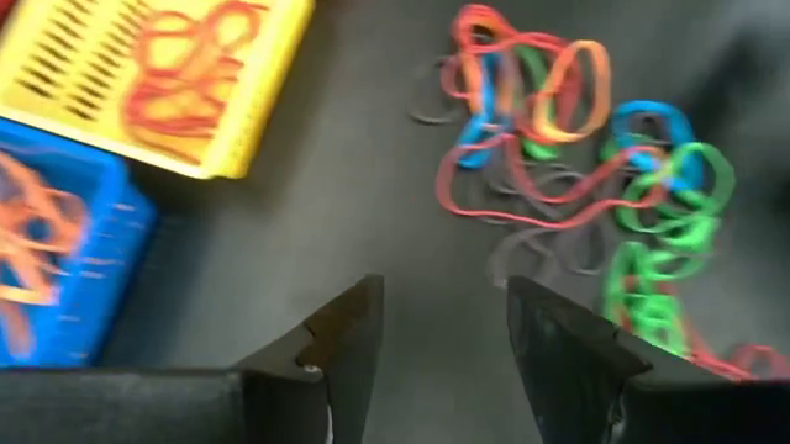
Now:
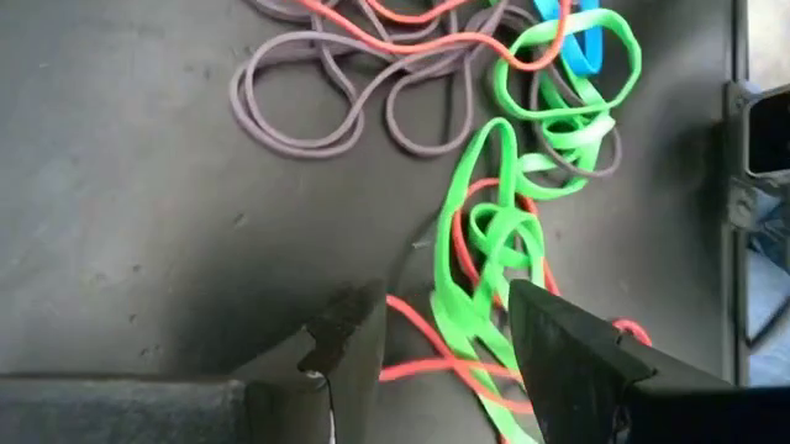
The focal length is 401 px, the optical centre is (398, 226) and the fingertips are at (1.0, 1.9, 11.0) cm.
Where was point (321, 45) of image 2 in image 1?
[523, 237]
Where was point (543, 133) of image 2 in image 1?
[664, 241]
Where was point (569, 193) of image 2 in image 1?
[691, 273]
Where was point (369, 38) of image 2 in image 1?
[546, 224]
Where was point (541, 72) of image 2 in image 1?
[655, 201]
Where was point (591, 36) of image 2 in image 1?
[687, 162]
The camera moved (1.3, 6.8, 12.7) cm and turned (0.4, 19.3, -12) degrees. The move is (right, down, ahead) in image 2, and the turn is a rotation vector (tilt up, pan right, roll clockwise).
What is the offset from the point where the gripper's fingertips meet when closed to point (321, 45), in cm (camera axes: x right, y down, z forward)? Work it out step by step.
Match in image 1: (523, 237)
Lens distortion: small
Without the rotation = (523, 237) rotated by (-0.4, -19.3, 12) degrees = (380, 250)
Shift in y = 250 - 45 = 205 px
Pixels from centre = 250 - 226 = 24 px
Depth = (focal length · move down - pixels from centre · move ahead) / shift = (401 · 6.8 - 24 · 12.7) / 205 = (2726.8 - 304.8) / 205 = 2422 / 205 = 11.8 cm
Right of the camera = (x - centre x) · depth / focal length = (321 - 398) · 11.8 / 401 = -2.3 cm
Down from the camera = (y - centre y) · depth / focal length = (45 - 226) · 11.8 / 401 = -5.3 cm
Offset = (right, down, depth) - fingertips = (-2.3, -5.3, 11.8) - (1.0, 1.9, 11.0) = (-3.3, -7.2, 0.8) cm
If I closed now, would that point be between the fingertips? no
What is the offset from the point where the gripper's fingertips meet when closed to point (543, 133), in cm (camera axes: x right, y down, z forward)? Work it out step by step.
Match in image 1: (664, 241)
Lens distortion: small
Without the rotation = (664, 241) rotated by (-0.4, -19.3, 12) degrees = (493, 276)
Shift in y = 276 - 133 = 143 px
Pixels from centre = 276 - 226 = 50 px
Depth = (focal length · move down - pixels from centre · move ahead) / shift = (401 · 6.8 - 50 · 12.7) / 143 = (2726.8 - 635) / 143 = 2091.8 / 143 = 14.6 cm
Right of the camera = (x - centre x) · depth / focal length = (543 - 398) · 14.6 / 401 = 5.3 cm
Down from the camera = (y - centre y) · depth / focal length = (133 - 226) · 14.6 / 401 = -3.4 cm
Offset = (right, down, depth) - fingertips = (5.3, -3.4, 14.6) - (1.0, 1.9, 11.0) = (4.3, -5.3, 3.6) cm
If I closed now, would that point be between the fingertips? no
